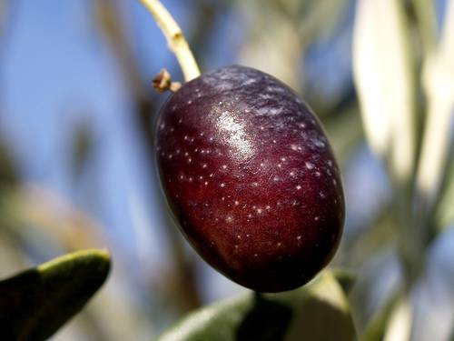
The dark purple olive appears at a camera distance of 12 centimeters.
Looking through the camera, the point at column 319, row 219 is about 12 centimeters away.
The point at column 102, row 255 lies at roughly 13 centimeters from the camera.
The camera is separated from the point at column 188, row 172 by 12 centimeters.
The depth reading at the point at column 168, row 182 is 13 centimeters.
